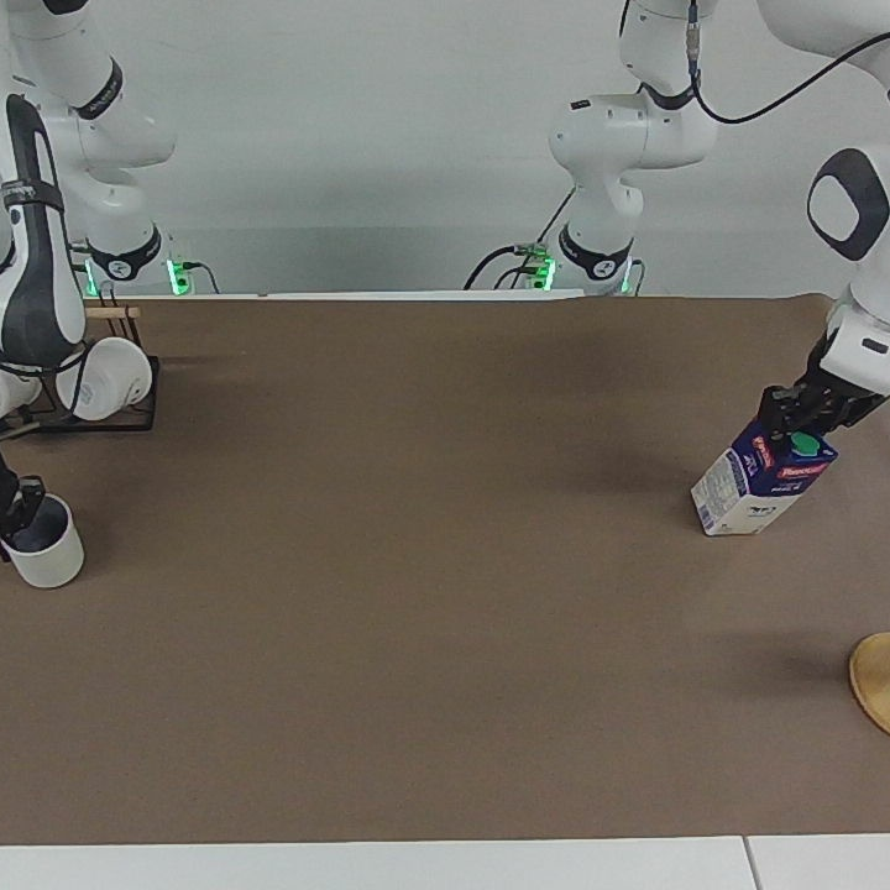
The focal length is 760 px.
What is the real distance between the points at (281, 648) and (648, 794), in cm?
43.3
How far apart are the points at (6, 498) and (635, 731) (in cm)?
74.5
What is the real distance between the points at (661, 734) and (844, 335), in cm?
46.5
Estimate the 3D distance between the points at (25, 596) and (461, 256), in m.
1.41
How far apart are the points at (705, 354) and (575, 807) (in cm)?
71.7
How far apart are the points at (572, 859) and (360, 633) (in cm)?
32.5
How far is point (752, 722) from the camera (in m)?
0.86
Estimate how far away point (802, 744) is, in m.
0.84
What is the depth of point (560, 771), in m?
0.82
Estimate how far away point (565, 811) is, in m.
0.80
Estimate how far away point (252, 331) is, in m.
1.21
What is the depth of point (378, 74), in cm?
158.2
